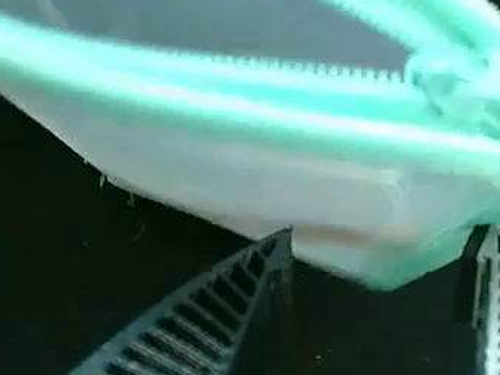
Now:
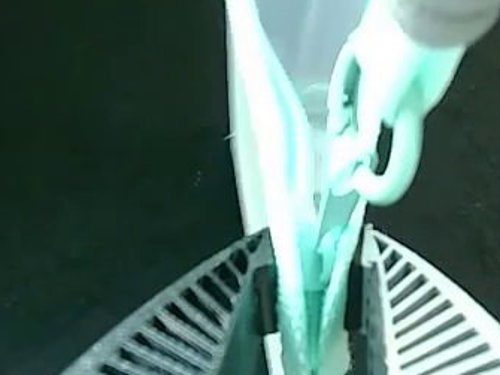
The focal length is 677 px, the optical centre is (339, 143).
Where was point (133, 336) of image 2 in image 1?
on the gripper
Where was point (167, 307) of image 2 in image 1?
on the gripper
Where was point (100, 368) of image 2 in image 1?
on the gripper
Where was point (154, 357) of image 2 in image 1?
on the gripper
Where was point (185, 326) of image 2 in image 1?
on the gripper
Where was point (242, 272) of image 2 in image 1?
on the gripper
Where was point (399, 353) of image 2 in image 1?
on the gripper
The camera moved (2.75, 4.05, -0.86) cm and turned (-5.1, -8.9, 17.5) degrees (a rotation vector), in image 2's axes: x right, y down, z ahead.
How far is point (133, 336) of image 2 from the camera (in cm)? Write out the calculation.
Match in image 1: it moves with the camera, so can't triangulate
Depth ≈ 9.9 cm
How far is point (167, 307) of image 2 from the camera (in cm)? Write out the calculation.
Match in image 1: it moves with the camera, so can't triangulate
Depth ≈ 10.8 cm
